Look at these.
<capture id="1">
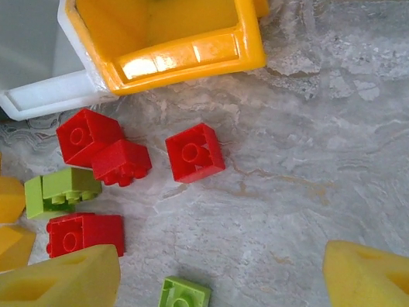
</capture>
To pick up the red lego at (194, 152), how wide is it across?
37 millimeters
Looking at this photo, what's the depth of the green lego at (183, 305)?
199 millimeters
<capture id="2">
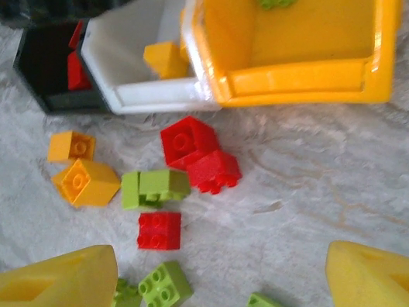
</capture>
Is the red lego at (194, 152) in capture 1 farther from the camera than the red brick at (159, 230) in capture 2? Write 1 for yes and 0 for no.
0
